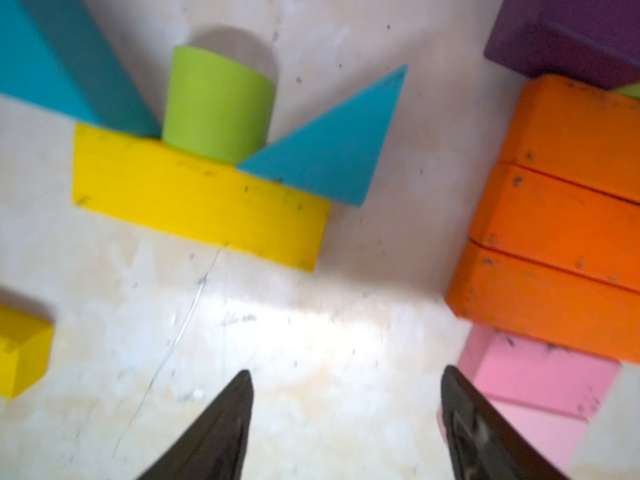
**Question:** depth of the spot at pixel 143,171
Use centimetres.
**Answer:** 9.9 centimetres

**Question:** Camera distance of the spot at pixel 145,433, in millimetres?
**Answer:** 146 millimetres

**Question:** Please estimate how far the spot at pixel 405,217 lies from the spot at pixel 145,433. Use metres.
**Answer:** 0.164 metres

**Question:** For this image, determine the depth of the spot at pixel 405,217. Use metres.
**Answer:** 0.110 metres

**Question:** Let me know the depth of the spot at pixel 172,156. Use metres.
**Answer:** 0.097 metres

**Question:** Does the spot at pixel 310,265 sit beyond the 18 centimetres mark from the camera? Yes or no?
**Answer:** no

